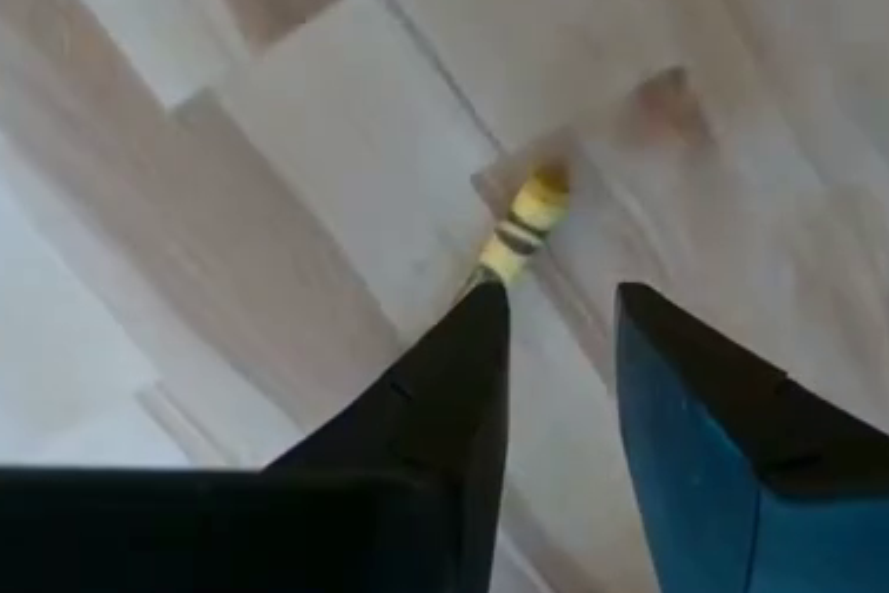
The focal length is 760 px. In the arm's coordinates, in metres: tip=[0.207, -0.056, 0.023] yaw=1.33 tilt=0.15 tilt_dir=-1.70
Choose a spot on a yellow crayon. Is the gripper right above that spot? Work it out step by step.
Yellow crayon: at (523, 222)
Spot straight below the gripper: (583, 219)
Offset right in the picture ≈ -0.010 m
Offset up in the picture ≈ 0.001 m
Picture right, in the arm's axes = (cos(yaw), sin(yaw)) = (cos(1.33), sin(1.33)) = (0.238, 0.971)
Picture up, in the arm's axes = (-sin(yaw), cos(yaw)) = (-0.971, 0.238)
Move = offset right × picture right + offset up × picture up = -0.010 × (0.238, 0.971) + 0.001 × (-0.971, 0.238) = (-0.003, -0.009) m
Goal = tip + move = (0.207, -0.056) + (-0.003, -0.009) = (0.204, -0.065) m
Length of the move = √((-0.003)² + (-0.009)²) = 0.009 m
Lined up (within 0.02 m)? 0.009 < 0.02, so yes
